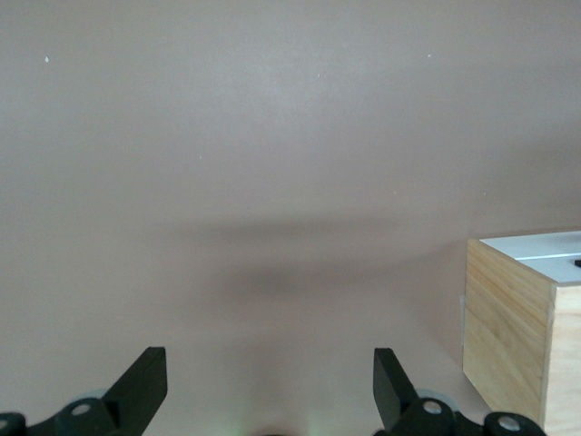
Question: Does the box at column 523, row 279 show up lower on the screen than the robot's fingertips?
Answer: no

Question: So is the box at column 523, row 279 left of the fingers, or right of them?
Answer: right

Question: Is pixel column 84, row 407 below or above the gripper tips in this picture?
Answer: below

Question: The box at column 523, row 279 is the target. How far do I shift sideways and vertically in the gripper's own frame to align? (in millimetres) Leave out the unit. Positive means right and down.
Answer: (305, 36)

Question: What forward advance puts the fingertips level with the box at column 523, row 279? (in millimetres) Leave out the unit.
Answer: 282

